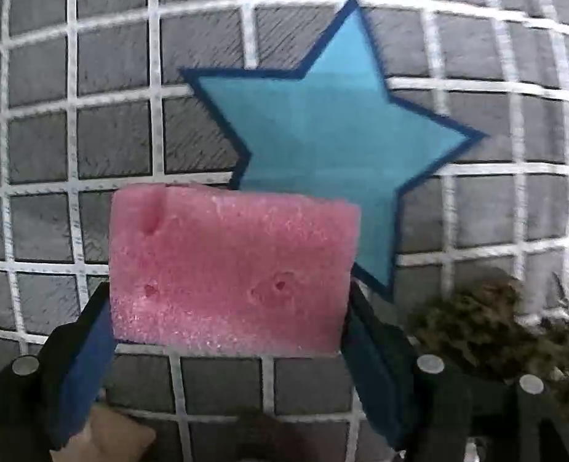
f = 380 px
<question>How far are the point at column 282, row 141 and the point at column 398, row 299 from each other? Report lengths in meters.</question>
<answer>0.086 m.</answer>
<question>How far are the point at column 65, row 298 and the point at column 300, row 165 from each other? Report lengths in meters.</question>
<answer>0.125 m.</answer>
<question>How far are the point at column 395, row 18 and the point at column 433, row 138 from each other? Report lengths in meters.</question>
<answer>0.056 m.</answer>
